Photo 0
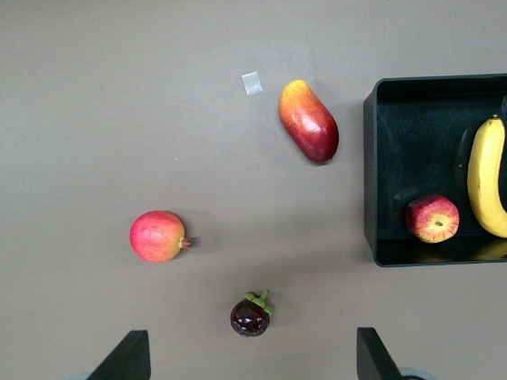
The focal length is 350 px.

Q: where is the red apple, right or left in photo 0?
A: right
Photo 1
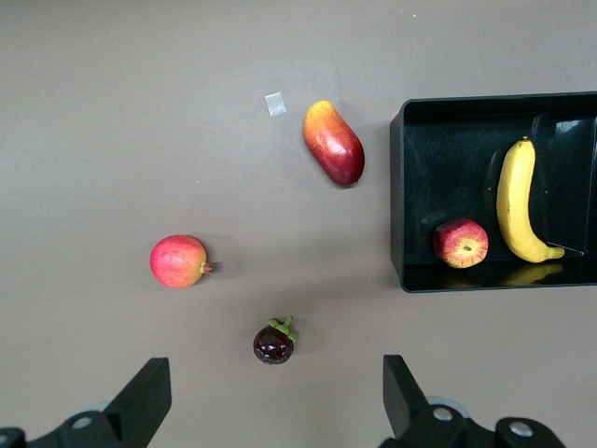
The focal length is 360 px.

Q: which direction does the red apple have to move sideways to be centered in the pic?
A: left
